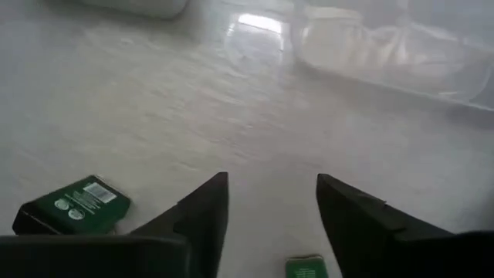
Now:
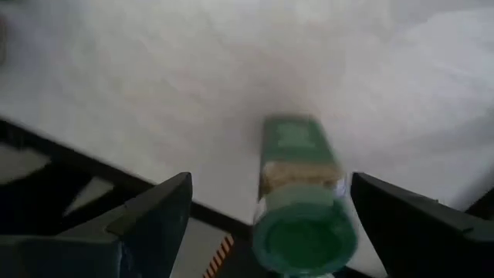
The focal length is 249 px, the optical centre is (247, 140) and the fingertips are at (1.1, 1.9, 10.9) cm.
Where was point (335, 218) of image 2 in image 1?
out of view
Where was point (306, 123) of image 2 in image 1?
[317, 262]
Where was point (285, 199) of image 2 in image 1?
out of view
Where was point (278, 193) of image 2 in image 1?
out of view
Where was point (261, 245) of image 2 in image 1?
out of view
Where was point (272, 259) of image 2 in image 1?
out of view
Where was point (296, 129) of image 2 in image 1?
[308, 271]
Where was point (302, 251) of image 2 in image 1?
out of view
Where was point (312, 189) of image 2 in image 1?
out of view
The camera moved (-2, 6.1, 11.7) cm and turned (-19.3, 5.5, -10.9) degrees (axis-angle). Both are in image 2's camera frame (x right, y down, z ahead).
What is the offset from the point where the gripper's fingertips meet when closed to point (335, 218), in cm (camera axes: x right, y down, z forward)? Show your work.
In image 1: out of view, so can't triangulate
Depth by eye: about 9.8 cm
Right of the camera = (x - centre x) * depth / focal length = (335 - 247) * 9.8 / 249 = 3.5 cm
Down from the camera = (y - centre y) * depth / focal length = (218 - 140) * 9.8 / 249 = 3.1 cm
Offset = (right, down, depth) - fingertips = (3.5, 3.1, 9.8) - (1.1, 1.9, 10.9) = (2.4, 1.2, -1.1) cm
If I closed now, would that point be between the fingertips? maybe
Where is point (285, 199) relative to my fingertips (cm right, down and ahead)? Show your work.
In image 1: out of view, so can't triangulate
Depth by eye: about 10.4 cm
Right of the camera = (x - centre x) * depth / focal length = (285 - 247) * 10.4 / 249 = 1.6 cm
Down from the camera = (y - centre y) * depth / focal length = (199 - 140) * 10.4 / 249 = 2.5 cm
Offset = (right, down, depth) - fingertips = (1.6, 2.5, 10.4) - (1.1, 1.9, 10.9) = (0.5, 0.6, -0.5) cm
If I closed now, would that point be between the fingertips? yes
